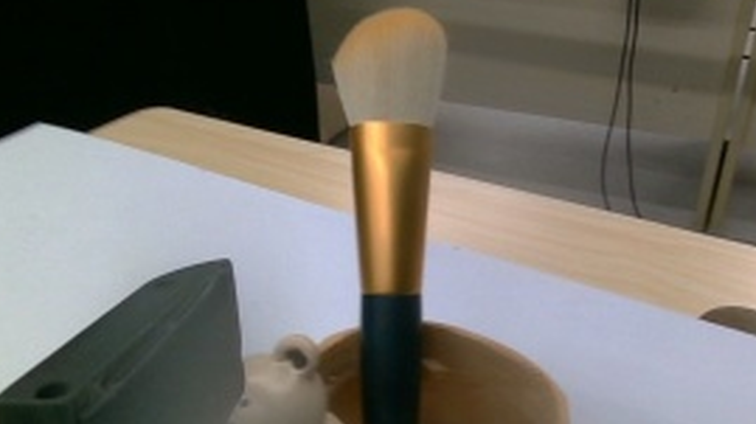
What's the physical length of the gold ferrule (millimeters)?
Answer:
In the real world, the longest dimension of the gold ferrule is about 45 mm.
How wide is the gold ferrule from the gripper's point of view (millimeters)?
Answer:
The width across the gold ferrule works out to 19 mm.
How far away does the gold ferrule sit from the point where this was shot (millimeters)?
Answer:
The gold ferrule lies at roughly 163 mm from the camera.
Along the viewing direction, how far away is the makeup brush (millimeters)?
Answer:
The makeup brush sits 162 mm from the camera.
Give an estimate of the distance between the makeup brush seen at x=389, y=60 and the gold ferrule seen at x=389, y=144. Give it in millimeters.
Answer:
The distance of the makeup brush seen at x=389, y=60 from the gold ferrule seen at x=389, y=144 is about 22 mm.
